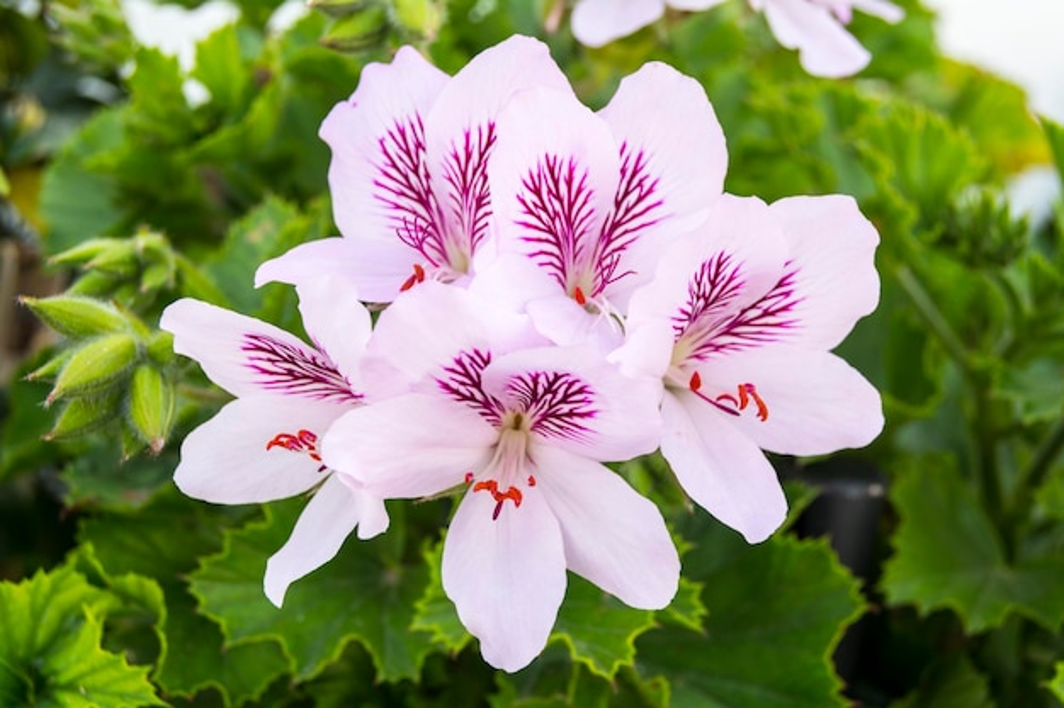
> Depth to the geranium flower cluster near (534,338), please.
232 millimeters
> What is the true 3D distance from pixel (113,345) to the lower petal near (505,576)?
70 millimeters
> What's the z-distance of the rosette of petals near (510,464) from the camera?
248 millimeters
> Depth estimate for pixel (628,133), please.
244 millimeters
